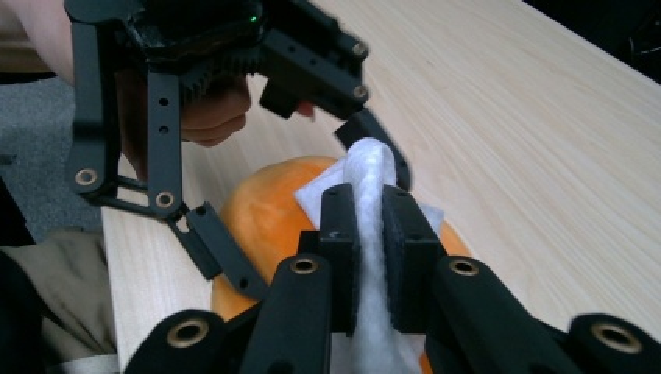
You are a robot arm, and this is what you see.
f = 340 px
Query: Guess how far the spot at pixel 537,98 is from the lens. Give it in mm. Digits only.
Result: 364
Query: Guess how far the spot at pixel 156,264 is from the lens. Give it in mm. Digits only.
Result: 213
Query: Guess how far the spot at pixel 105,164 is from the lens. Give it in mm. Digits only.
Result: 105
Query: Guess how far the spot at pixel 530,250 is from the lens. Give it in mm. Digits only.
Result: 246
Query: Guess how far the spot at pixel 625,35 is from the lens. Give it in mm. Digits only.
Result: 1256
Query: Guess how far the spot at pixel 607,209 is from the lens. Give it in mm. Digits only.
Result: 276
